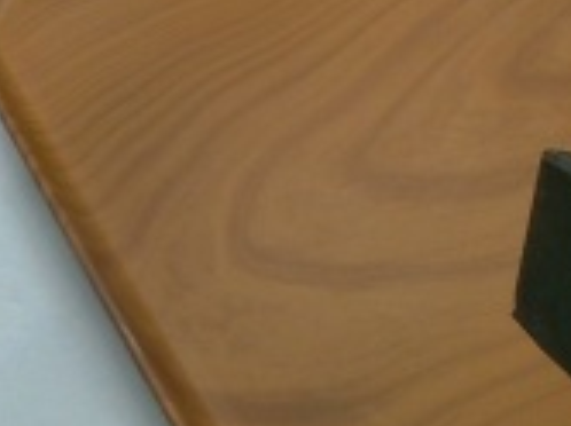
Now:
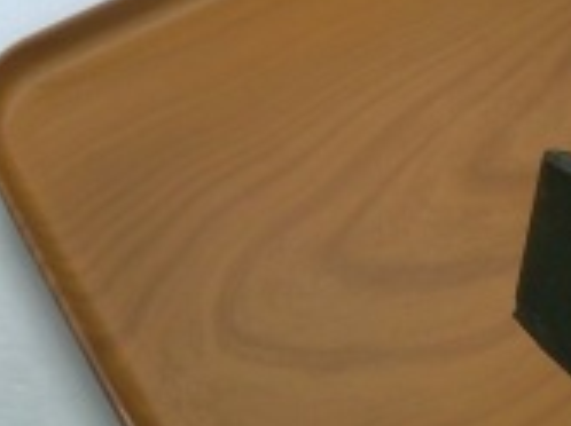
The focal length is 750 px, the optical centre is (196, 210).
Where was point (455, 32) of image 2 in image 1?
out of view
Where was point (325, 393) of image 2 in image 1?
[348, 312]
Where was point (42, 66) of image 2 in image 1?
out of view
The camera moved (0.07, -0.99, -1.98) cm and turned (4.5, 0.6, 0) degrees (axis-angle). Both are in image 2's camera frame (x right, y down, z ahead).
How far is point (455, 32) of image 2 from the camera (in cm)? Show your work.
Same point in image 1: out of view, so can't triangulate
Depth by eye ~ 26.5 cm
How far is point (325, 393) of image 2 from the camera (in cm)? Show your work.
Same point in image 1: (348, 312)
Lens distortion: small
With the camera's turn undone = (348, 312) rotated by (-4.5, -0.6, 0) degrees = (342, 372)
Parallax in y = 372 - 393 = -21 px
Pixels from centre = 372 - 210 = 162 px
Depth = (focal length * move down - pixels from centre * move ahead) / parallax = (750 * (-0.99) - 162 * (-1.98)) / (-21) = (-742.5 - (-320.76)) / (-21) = -421.74 / (-21) = 20.1 cm
